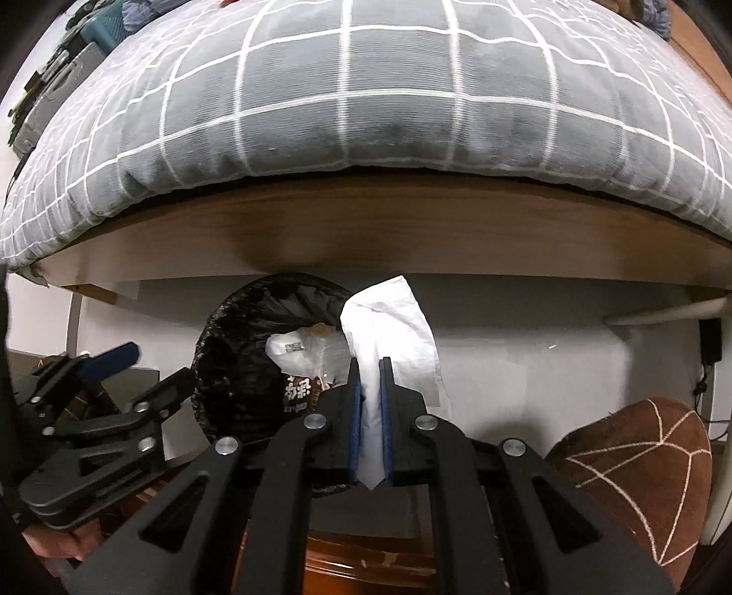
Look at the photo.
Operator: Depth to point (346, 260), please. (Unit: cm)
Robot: 29.7 centimetres
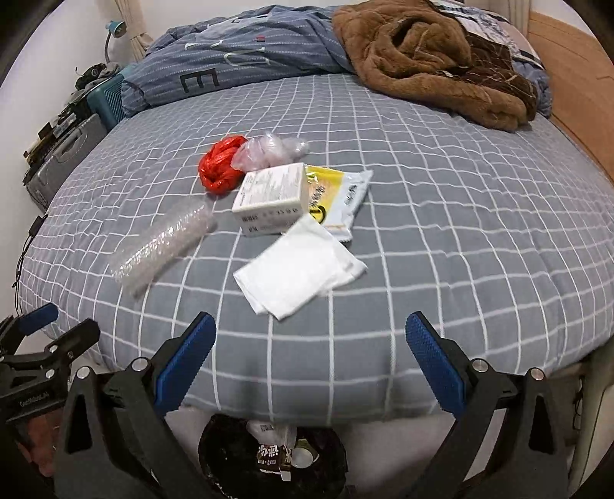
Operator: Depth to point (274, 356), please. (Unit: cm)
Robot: 17.3 centimetres
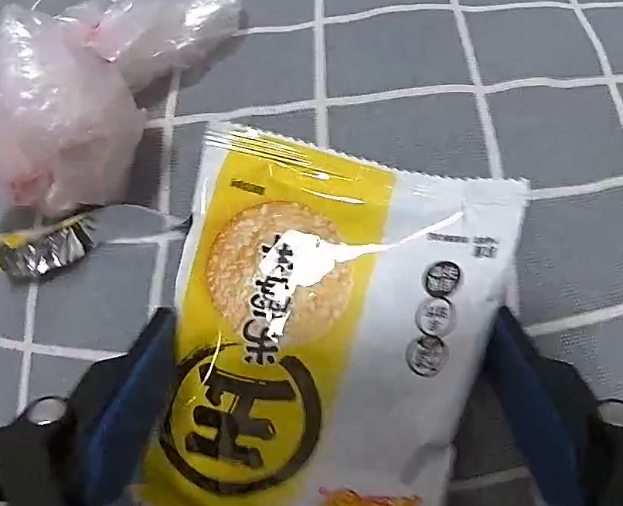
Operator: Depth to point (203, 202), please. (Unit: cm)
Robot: 12.3 centimetres
